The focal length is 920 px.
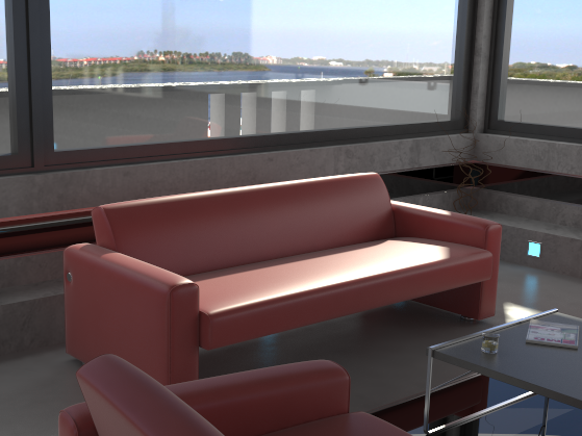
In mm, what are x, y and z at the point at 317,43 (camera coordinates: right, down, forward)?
(191, -1317, 7052)

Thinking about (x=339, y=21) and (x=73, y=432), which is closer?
(x=73, y=432)

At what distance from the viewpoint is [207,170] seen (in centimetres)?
634

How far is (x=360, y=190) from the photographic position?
6.23 metres

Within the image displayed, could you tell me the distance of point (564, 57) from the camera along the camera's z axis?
308 inches

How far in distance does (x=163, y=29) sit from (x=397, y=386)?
281 cm

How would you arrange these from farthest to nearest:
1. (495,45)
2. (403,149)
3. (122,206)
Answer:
1. (495,45)
2. (403,149)
3. (122,206)

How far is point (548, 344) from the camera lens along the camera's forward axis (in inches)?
172

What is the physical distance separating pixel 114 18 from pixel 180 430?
13.5ft

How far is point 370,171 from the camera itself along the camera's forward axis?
24.5 feet

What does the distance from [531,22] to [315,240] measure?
3331 mm

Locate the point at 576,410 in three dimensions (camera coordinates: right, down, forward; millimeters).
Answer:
(1421, 964, 4700)

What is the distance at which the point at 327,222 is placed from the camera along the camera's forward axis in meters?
5.97

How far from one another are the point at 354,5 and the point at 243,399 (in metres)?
4.82

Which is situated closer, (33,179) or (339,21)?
(33,179)

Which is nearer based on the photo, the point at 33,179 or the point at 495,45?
the point at 33,179

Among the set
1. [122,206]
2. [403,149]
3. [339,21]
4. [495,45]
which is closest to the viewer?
[122,206]

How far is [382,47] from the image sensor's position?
755 centimetres

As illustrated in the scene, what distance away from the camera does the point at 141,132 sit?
610 centimetres

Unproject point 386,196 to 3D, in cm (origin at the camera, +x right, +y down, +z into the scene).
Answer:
(65, -15, 639)

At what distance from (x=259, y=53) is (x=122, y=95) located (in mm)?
1195

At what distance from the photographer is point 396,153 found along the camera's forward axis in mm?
7642

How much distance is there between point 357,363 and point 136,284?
4.81 feet
